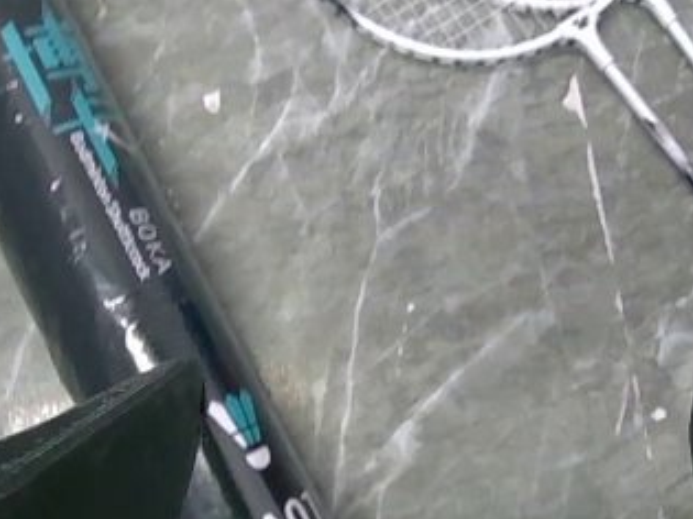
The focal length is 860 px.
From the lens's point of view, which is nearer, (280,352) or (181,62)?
(280,352)

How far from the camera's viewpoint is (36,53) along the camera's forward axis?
0.358m

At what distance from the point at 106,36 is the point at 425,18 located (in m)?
0.153

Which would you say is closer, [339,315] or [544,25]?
[339,315]

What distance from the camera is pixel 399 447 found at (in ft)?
1.263

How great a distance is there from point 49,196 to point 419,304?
16.1 centimetres

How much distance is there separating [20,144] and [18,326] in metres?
0.090

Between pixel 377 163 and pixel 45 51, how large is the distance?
148 millimetres

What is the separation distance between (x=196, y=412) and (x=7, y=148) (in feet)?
0.764

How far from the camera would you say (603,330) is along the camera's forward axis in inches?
15.69

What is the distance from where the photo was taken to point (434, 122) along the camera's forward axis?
42.2cm

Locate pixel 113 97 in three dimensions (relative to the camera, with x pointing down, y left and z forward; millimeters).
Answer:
(-68, 97, 384)

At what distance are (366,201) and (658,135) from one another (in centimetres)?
14.8

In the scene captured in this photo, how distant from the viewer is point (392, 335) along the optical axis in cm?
39.7

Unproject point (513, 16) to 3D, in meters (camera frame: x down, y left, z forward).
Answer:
(-0.124, -0.086, 0.436)

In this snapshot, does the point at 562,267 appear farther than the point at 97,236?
Yes

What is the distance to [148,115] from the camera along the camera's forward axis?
420 mm

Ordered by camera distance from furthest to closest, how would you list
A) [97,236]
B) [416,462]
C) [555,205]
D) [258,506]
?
[555,205], [416,462], [97,236], [258,506]

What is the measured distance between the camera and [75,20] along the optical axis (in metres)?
0.431

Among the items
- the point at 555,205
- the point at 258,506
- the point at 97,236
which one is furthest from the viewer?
the point at 555,205

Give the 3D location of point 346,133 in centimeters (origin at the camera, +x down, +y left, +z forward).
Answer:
(-6.0, -0.1, 42.0)

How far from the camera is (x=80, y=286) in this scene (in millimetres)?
337

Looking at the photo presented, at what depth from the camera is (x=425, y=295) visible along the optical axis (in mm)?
402
